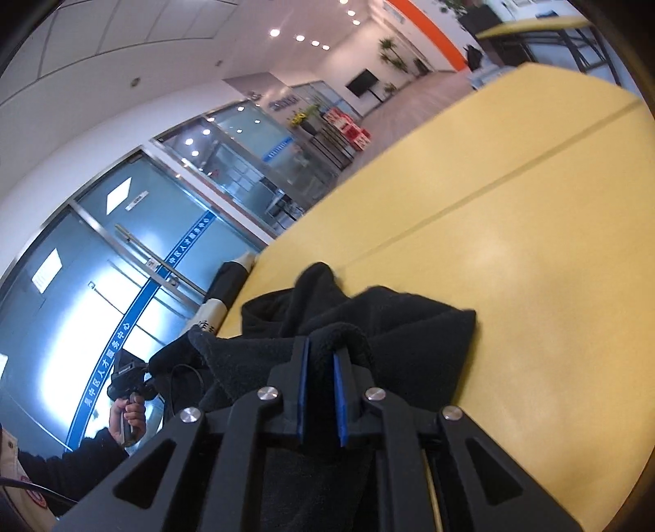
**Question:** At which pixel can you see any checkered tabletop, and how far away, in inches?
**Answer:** can't see any checkered tabletop

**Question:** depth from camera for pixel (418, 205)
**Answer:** 12 inches

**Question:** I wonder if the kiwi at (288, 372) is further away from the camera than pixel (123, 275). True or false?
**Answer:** not in this picture

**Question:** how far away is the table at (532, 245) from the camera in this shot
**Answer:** 6 inches

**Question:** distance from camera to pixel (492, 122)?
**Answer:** 10 inches

